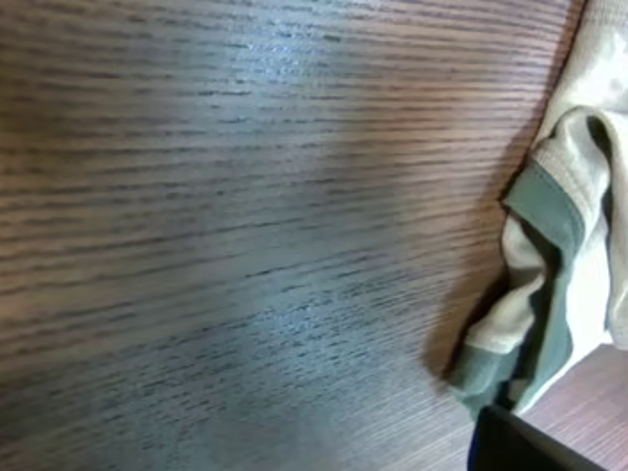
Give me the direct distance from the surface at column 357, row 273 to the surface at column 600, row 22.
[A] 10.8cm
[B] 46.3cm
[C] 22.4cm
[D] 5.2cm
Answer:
A
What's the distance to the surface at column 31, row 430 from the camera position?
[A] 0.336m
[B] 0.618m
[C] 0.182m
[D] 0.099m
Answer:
D
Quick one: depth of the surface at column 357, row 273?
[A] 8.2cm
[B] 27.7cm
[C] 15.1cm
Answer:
C
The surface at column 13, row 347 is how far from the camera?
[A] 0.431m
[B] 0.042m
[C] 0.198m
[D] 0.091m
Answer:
D
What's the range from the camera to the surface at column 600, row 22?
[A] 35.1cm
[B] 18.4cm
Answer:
B
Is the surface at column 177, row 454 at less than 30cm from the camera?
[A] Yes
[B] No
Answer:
A
